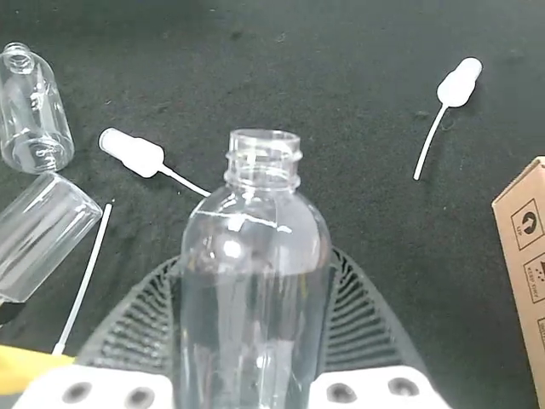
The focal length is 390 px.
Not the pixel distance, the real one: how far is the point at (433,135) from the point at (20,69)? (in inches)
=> 11.5 in.
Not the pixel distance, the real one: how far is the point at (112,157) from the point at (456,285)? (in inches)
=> 9.0 in.
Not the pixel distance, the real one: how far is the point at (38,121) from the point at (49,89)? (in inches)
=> 1.3 in.
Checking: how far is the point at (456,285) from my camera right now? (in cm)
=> 22.1 cm.
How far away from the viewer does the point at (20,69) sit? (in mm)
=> 274 mm.
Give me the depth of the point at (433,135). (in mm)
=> 266 mm.
